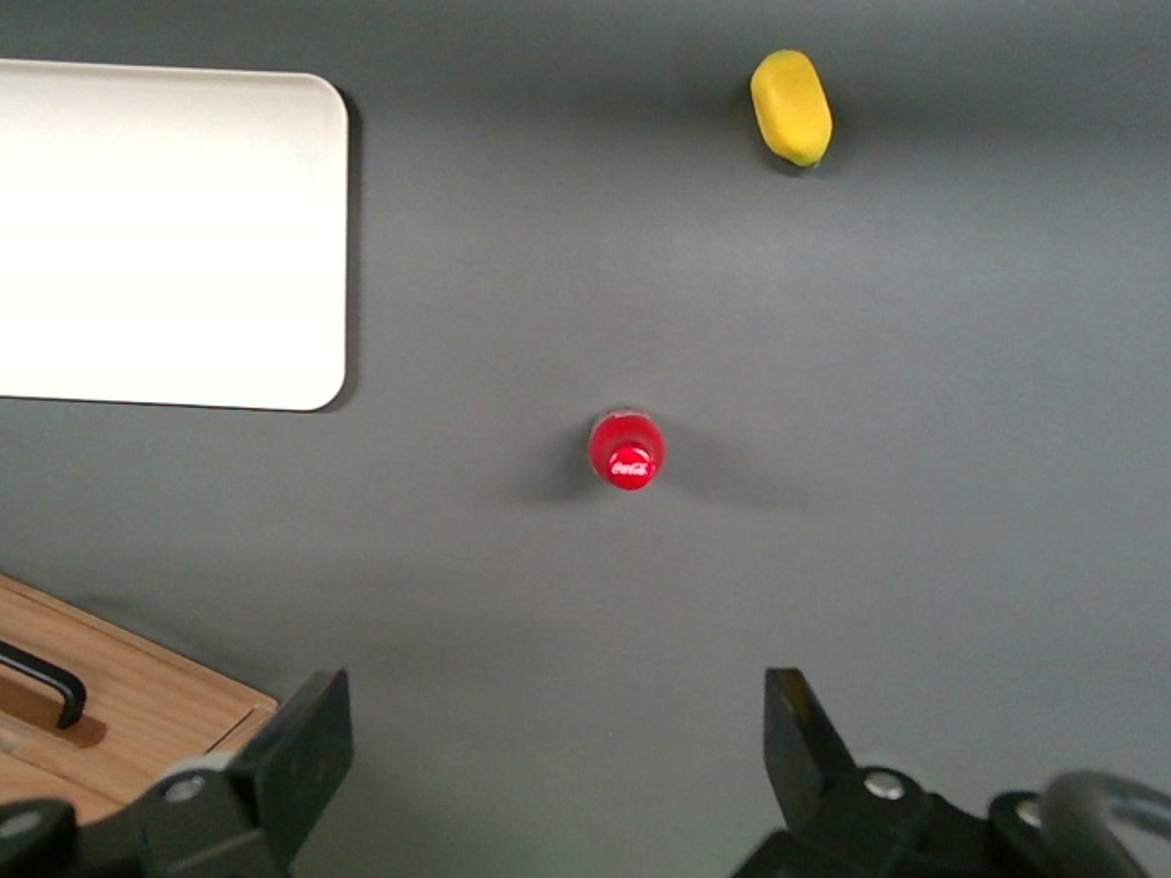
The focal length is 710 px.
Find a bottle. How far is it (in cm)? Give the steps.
Position in the image: (628, 449)
Opposite edges: (590, 449), (665, 449)
Span in pixels = 665 - 590 = 75 px
Real span ≈ 5.6 cm
Distance from the camera = focal length * real span / span in pixels = 710 * 5.6 / 75 = 53.0 cm
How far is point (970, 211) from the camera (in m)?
0.574
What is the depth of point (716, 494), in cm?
59.8
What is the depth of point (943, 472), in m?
0.597
